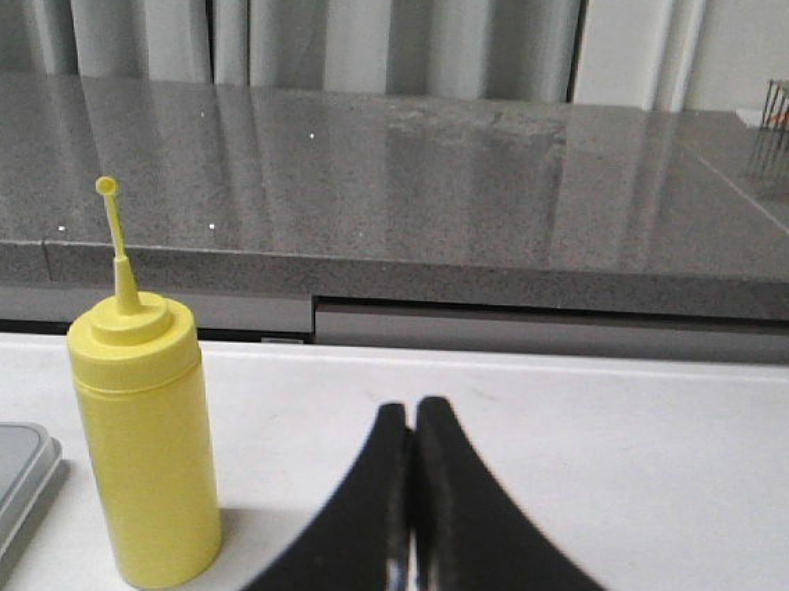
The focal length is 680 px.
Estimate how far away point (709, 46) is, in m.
1.092
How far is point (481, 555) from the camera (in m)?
0.070
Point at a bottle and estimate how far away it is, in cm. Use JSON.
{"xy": [134, 350], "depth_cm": 32.7}
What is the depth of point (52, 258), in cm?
58.0
